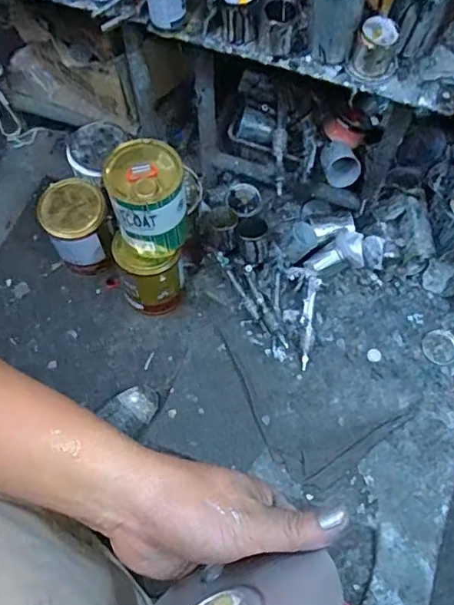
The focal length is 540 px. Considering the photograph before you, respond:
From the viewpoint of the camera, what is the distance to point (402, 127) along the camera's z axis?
118.3 cm

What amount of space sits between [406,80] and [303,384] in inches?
27.93

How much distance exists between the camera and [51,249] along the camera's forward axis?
1465mm

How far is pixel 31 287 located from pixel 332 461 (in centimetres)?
90.5

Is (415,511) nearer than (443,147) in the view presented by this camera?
Yes

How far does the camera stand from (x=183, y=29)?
42.03 inches

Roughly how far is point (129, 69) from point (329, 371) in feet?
2.845

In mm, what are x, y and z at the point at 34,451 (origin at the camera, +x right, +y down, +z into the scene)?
(-109, 85, 300)

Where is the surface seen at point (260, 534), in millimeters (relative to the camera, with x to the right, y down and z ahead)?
(18, 126, 284)

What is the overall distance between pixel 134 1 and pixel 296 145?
1.712 ft

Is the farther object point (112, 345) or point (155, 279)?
point (112, 345)

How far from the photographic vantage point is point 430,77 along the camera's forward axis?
102.7 centimetres

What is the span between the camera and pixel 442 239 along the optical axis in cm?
138.6

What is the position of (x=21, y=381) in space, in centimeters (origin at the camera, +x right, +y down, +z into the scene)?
(-12.4, 4.9, 32.5)

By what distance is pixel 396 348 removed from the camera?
1.386 metres

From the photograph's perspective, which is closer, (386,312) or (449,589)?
(449,589)

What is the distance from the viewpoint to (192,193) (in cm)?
134.8

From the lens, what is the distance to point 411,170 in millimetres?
1400

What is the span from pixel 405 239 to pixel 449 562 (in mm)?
788

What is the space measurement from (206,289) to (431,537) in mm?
811

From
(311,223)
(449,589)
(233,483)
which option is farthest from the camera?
(311,223)

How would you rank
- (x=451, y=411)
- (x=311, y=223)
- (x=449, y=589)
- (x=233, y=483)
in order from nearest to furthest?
(x=233, y=483)
(x=449, y=589)
(x=451, y=411)
(x=311, y=223)

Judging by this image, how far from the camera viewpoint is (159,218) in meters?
1.143
